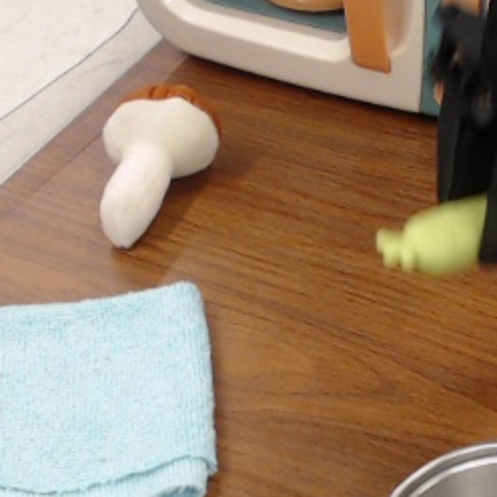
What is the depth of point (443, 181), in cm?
43.5
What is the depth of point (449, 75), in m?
0.426
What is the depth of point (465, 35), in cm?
40.5
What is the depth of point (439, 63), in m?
0.429
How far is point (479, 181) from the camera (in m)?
0.437
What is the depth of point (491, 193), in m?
0.445
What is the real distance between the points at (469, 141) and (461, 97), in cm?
1.7
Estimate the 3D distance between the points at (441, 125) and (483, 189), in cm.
3.1
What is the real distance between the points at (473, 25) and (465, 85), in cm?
2.0
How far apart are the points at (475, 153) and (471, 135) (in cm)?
0.9
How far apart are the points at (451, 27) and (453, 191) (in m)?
0.057
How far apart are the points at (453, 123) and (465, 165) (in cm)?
1.8
